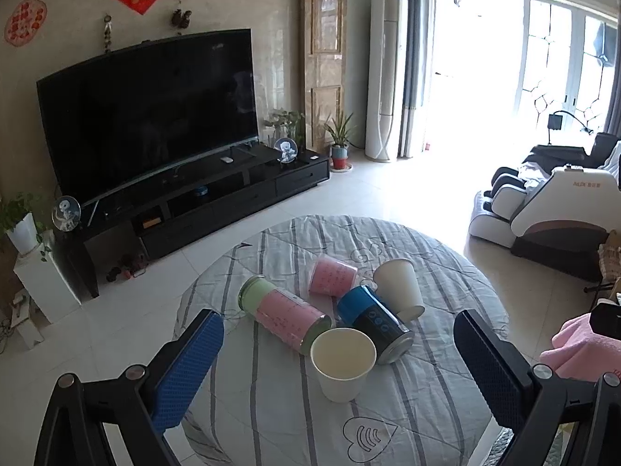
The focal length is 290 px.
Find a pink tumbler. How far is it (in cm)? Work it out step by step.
Pixel: (331, 276)
Opposite edges: (329, 297), (338, 261)
Size in the image = √((338 - 329)² + (297 - 261)²) = 37 px
Real size ≈ 6.1 cm
Depth = focal length · real size / size in the image = 290 · 6.1 / 37 = 47.8 cm
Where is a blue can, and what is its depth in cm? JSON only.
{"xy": [374, 323], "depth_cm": 36.4}
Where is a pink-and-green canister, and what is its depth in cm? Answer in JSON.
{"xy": [283, 310], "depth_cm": 37.2}
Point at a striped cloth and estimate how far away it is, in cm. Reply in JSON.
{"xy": [389, 425], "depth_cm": 29.0}
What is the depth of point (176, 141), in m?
1.541
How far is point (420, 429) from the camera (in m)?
0.282
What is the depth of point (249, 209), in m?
1.917
